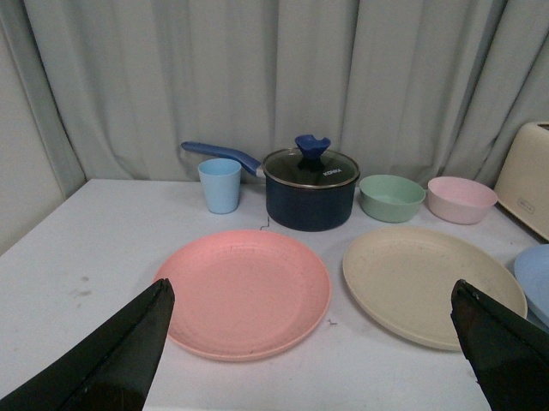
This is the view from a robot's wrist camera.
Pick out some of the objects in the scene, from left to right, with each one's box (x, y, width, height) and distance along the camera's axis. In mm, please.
- gray curtain: [0, 0, 85, 198]; 671 mm
- gray curtain: [25, 0, 524, 185]; 606 mm
- pink plate: [154, 230, 177, 131]; 447 mm
- dark blue saucepan: [181, 134, 178, 97]; 565 mm
- light blue cup: [198, 158, 43, 56]; 580 mm
- beige plate: [343, 227, 185, 123]; 477 mm
- green bowl: [359, 175, 66, 48]; 681 mm
- pink bowl: [427, 176, 71, 48]; 672 mm
- cream toaster: [494, 122, 55, 119]; 610 mm
- blue plate: [514, 244, 35, 83]; 496 mm

